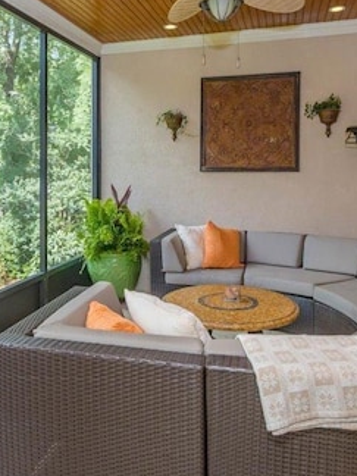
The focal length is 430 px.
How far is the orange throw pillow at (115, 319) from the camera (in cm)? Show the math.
Opposite edges: (85, 322), (142, 330)
True size ≈ 26.5 cm
Apparent size = √((142 − 85)² + (330 − 322)²) = 58 px
Distance = focal length × true size ÷ apparent size = 430 × 26.5 ÷ 58 = 196.5 cm
